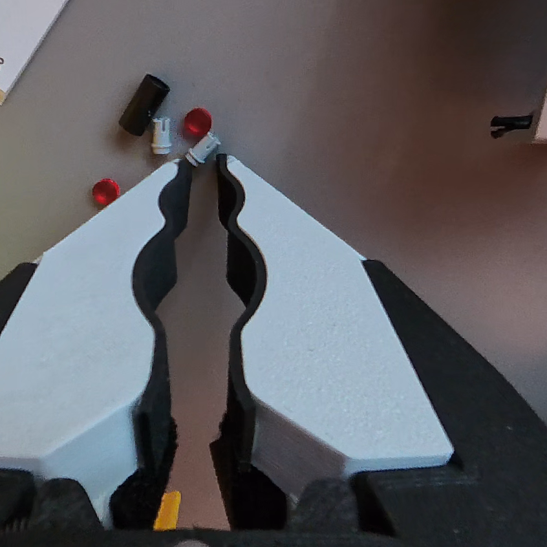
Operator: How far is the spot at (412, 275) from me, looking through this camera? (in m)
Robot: approx. 0.169 metres
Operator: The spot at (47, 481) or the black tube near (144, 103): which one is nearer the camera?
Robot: the spot at (47, 481)
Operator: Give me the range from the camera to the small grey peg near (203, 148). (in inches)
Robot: approx. 5.7 inches
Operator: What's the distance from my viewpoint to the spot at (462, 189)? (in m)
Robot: approx. 0.155 metres
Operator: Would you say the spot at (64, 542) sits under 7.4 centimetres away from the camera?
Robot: yep
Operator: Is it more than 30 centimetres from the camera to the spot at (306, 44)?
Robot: nope
